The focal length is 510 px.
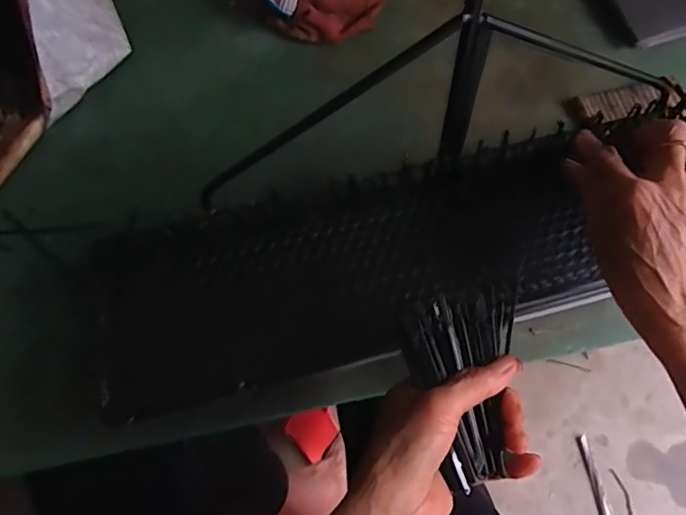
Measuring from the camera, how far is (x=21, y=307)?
506mm

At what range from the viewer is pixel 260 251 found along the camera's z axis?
16.94 inches

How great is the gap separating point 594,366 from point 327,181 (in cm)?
87.7

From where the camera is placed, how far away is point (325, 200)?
423 millimetres

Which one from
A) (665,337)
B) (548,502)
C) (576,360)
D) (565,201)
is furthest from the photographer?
(576,360)

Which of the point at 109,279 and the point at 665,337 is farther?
the point at 109,279

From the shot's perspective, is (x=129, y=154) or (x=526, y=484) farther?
(x=526, y=484)

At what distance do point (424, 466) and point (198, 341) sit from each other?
0.22 meters

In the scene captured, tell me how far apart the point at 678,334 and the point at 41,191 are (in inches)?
22.43

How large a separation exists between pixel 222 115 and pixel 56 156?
171 millimetres

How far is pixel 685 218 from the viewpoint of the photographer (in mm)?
302

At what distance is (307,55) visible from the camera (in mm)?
591

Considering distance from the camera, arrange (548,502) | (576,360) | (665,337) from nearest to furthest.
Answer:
(665,337) < (548,502) < (576,360)

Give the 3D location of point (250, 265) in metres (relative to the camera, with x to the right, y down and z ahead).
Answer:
(-0.073, 0.006, 0.431)

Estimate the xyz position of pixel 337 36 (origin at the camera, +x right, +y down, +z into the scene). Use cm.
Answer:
(-0.5, -25.3, 58.7)

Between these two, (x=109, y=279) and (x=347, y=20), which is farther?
(x=347, y=20)

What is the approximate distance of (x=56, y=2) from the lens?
54.8cm

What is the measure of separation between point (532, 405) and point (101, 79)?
910 mm

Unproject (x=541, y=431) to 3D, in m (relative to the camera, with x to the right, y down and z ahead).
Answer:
(0.394, 0.344, 0.988)

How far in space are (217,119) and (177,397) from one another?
11.82 inches

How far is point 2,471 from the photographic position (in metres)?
0.47

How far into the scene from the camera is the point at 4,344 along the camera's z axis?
1.636ft

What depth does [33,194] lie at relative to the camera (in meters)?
0.54
